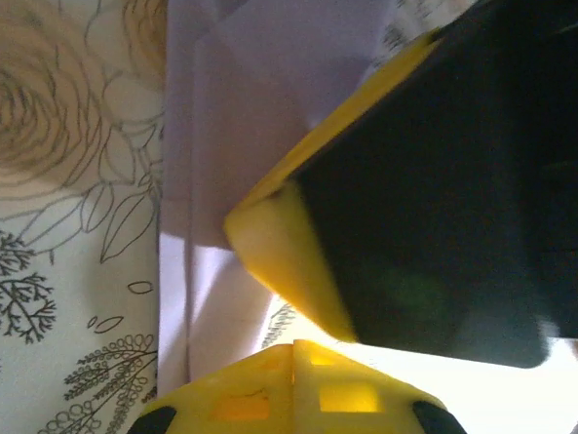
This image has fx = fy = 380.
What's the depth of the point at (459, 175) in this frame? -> Roughly 2.2 inches
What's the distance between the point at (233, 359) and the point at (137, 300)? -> Roughly 1.3 inches
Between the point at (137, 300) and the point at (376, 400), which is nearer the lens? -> The point at (376, 400)
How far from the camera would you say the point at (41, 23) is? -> Roughly 2.9 inches
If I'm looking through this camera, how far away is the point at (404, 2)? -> Roughly 5.3 inches
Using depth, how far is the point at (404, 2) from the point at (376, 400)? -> Roughly 5.1 inches
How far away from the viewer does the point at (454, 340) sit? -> Roughly 2.6 inches
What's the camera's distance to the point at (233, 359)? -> Roughly 4.1 inches
